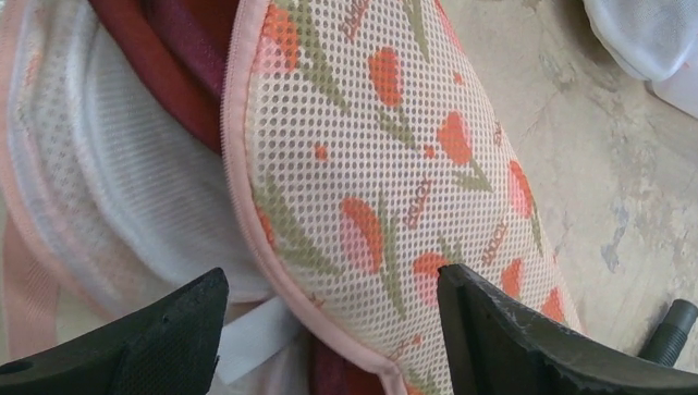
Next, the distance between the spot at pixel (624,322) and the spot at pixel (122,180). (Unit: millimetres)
424
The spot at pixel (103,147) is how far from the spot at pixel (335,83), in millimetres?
74
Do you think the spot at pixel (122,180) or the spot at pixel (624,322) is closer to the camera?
spot at pixel (122,180)
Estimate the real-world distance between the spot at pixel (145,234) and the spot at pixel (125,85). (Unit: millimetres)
47
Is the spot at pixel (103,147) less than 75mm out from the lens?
no
